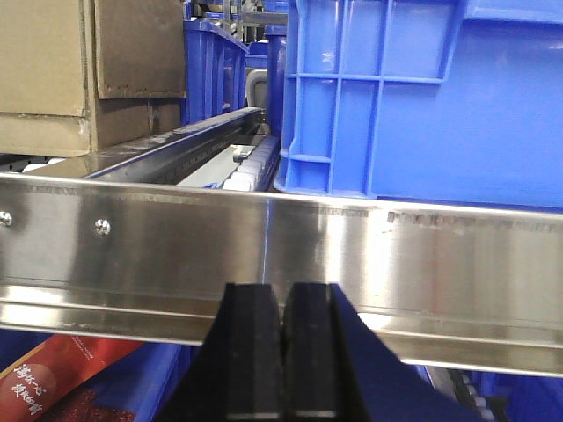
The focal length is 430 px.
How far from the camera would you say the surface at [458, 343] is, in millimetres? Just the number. 258
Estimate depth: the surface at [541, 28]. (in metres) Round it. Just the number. 0.26
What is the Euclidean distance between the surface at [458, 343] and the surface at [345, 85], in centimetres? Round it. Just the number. 17
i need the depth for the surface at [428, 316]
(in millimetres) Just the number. 254
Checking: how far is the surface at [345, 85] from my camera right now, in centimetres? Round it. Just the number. 28
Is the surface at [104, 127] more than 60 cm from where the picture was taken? no
